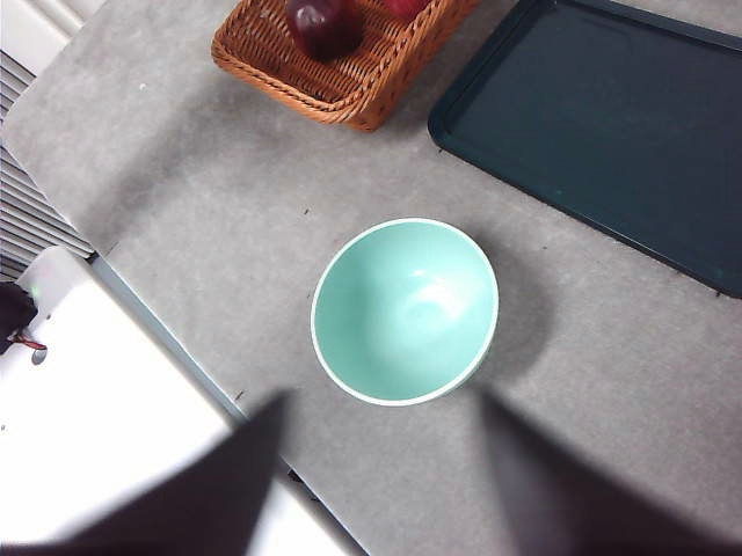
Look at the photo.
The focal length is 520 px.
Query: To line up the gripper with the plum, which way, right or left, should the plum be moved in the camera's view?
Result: right
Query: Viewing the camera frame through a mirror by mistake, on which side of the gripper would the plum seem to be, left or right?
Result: right
